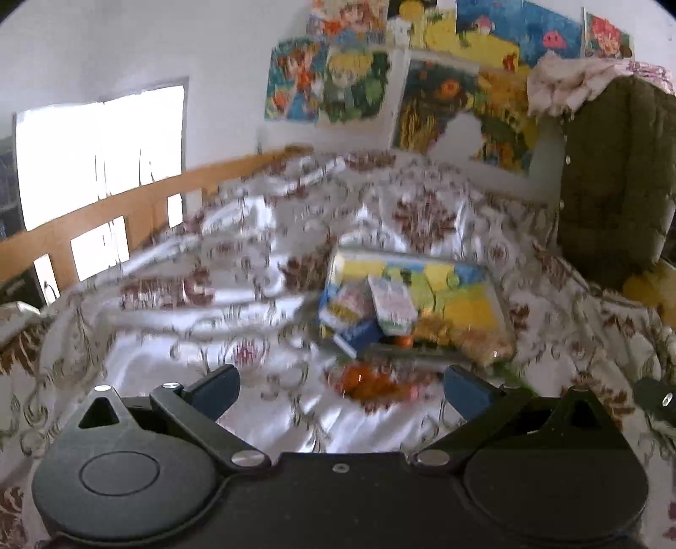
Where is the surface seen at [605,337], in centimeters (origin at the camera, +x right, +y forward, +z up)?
(55.7, 49.1, -9.6)

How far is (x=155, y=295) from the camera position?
43.3 cm

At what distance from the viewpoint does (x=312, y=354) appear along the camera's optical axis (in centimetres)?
49.8

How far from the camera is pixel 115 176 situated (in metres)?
1.644

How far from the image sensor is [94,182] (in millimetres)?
1650

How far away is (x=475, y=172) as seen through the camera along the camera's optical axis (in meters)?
1.078

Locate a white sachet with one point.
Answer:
(393, 304)

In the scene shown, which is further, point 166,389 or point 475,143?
point 475,143

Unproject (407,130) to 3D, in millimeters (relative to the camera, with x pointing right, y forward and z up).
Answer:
(252, 1083, 618)

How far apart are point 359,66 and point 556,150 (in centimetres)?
83.3

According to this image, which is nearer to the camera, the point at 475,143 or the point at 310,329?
the point at 310,329

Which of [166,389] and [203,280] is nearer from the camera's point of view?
[166,389]

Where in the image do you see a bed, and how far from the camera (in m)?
(178, 296), 0.457 m

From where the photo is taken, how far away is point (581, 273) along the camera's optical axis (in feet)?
2.370

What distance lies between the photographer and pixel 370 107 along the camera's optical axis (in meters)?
1.079

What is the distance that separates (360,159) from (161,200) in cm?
60.5

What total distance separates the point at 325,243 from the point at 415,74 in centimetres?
81.8

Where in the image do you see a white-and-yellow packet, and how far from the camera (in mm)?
(349, 306), 572 mm

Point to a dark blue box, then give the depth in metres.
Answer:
[359, 336], 0.501 metres

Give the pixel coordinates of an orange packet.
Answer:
(372,382)

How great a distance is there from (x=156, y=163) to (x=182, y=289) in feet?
4.990

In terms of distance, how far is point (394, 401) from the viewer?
417 millimetres
